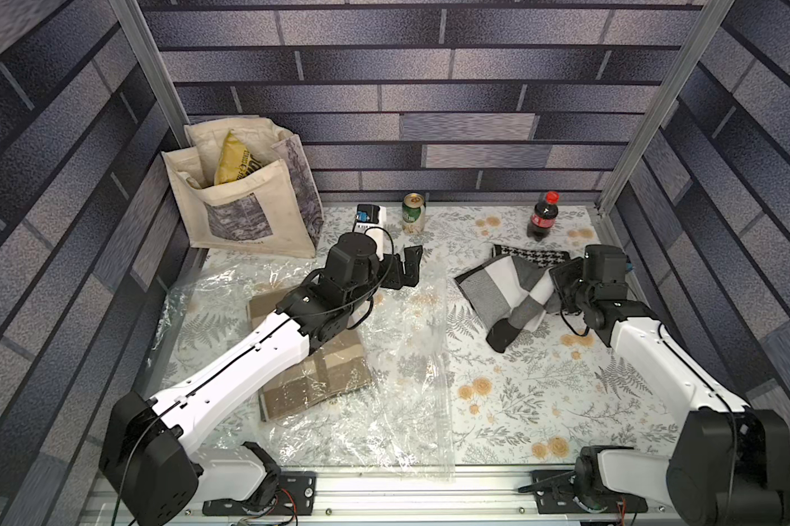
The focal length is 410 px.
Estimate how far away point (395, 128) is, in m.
1.081
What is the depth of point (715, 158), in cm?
84.4
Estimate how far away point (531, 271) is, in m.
0.968
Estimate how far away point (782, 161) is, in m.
0.698
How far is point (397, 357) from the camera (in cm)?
92.6
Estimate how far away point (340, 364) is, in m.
0.868
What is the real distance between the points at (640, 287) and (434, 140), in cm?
69.3
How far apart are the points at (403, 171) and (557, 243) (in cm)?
48.8
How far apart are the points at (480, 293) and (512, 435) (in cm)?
32.3
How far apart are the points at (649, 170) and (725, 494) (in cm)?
86.6
